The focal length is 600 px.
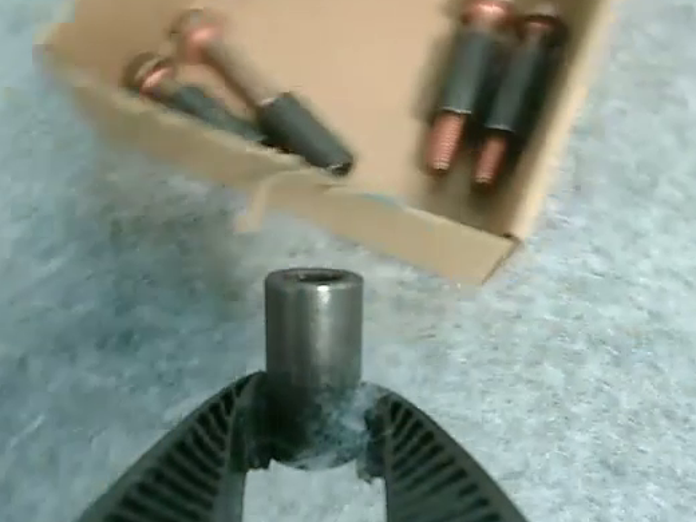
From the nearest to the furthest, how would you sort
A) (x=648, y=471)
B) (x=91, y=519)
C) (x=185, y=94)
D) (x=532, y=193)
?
(x=91, y=519), (x=532, y=193), (x=648, y=471), (x=185, y=94)

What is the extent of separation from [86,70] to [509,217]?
0.469ft

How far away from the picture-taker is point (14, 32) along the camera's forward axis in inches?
9.52

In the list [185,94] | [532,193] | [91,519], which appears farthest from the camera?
[185,94]

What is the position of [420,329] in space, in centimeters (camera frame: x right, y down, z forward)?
(2.5, 2.4, 20.7)

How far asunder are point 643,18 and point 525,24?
59 millimetres

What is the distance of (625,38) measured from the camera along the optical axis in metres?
0.24

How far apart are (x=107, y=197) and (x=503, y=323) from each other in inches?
5.84

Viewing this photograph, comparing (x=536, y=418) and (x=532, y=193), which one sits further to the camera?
(x=536, y=418)

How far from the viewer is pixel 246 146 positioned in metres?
0.17

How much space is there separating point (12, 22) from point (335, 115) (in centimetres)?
13.5

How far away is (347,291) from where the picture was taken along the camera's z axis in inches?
4.09

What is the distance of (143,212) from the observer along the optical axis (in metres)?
0.22

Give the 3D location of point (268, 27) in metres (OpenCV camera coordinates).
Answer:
(-0.031, -0.092, 0.242)

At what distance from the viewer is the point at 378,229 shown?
7.61 inches

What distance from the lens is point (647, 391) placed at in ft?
0.66

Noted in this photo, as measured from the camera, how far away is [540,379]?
20.2cm

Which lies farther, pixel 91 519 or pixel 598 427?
pixel 598 427

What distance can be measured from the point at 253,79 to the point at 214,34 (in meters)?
0.02

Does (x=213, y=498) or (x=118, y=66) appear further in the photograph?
(x=118, y=66)

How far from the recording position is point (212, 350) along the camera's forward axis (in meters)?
0.20

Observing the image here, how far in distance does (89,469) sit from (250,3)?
18.3cm

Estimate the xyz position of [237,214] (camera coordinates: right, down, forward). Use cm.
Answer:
(-4.0, -1.7, 22.0)
